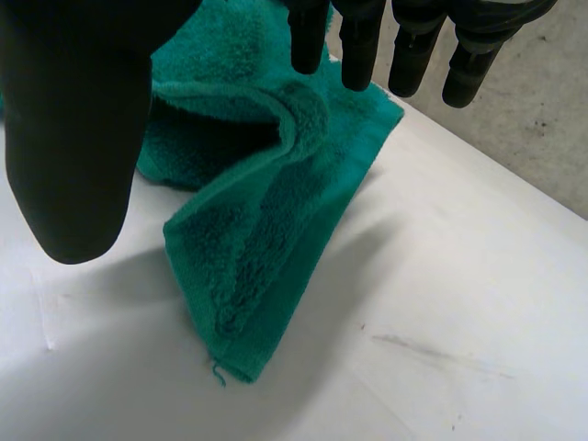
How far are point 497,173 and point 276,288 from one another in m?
0.47

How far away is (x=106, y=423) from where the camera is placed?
9.6cm

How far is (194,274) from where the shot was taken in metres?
0.13

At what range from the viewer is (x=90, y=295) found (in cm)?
12.1

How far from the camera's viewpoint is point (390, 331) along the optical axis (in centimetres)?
16.6

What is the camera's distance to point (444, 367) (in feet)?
0.53

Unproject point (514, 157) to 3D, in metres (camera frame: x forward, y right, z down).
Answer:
(0.555, 0.347, -0.093)

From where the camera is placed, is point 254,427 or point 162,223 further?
point 162,223

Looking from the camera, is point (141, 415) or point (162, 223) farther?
point (162, 223)

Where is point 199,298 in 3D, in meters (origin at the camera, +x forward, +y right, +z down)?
(0.129, -0.033, 0.029)

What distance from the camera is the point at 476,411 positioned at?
151 millimetres

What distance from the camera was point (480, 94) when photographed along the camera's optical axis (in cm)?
56.1

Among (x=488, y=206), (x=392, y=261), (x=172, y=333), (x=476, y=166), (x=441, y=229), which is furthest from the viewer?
(x=476, y=166)

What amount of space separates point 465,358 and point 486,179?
33.6cm

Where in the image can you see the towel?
(267, 211)

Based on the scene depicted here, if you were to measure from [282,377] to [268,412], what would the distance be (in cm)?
1.4

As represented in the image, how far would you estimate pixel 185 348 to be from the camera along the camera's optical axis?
120 millimetres
